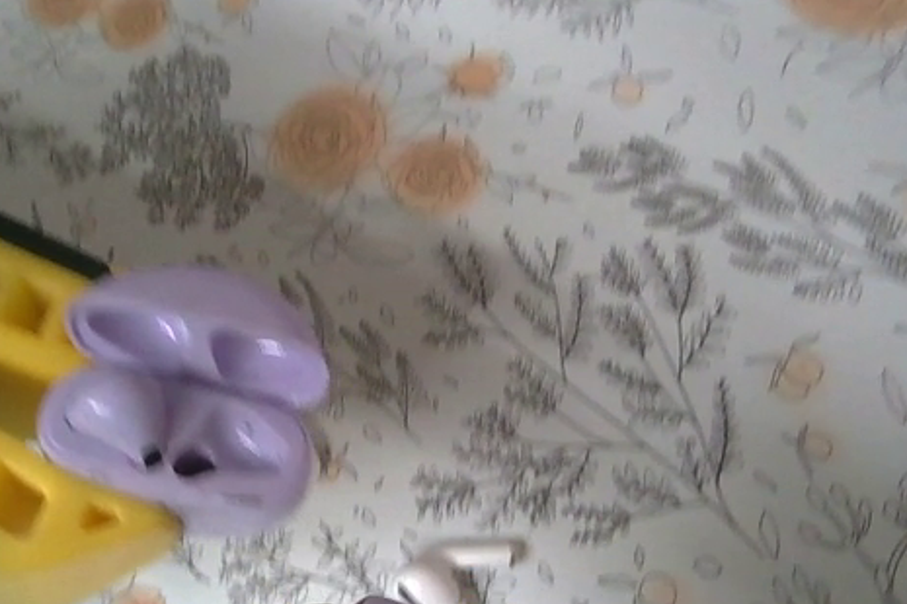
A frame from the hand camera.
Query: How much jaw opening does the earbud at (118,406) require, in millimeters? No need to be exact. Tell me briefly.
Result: 16 millimeters or so.
